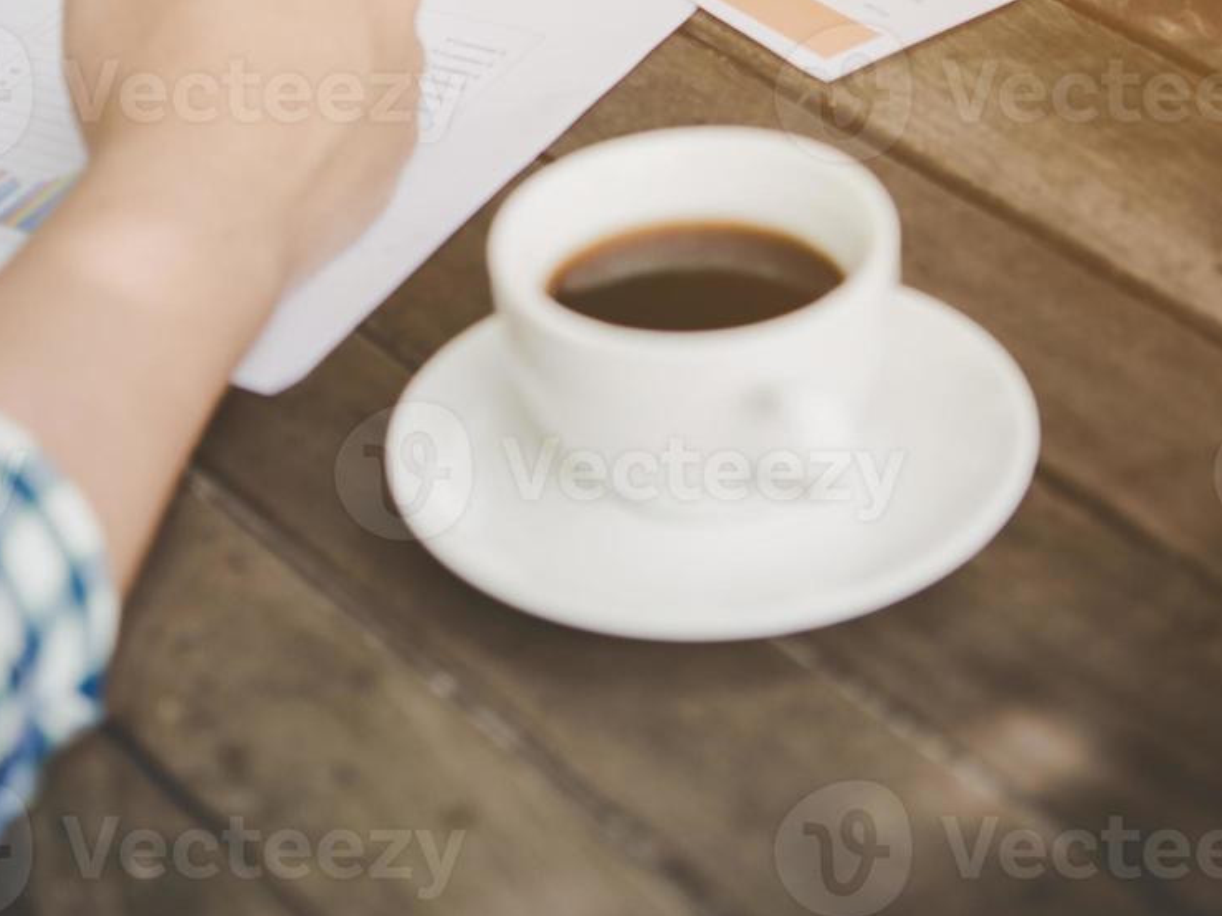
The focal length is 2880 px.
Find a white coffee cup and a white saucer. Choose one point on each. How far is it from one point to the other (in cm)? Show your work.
White coffee cup: at (701, 371), depth ≈ 60.1 cm
White saucer: at (725, 548), depth ≈ 62.5 cm
Difference across the image ≈ 4.1 cm
Depth difference = 62.5 - 60.1 = 2.4 cm
Distance = √(difference across the image² + depth difference²) = √(4.1² + 2.4²) = 4.8 cm
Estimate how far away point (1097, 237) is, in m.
0.71
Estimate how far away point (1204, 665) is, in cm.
61.2
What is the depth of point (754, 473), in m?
0.62
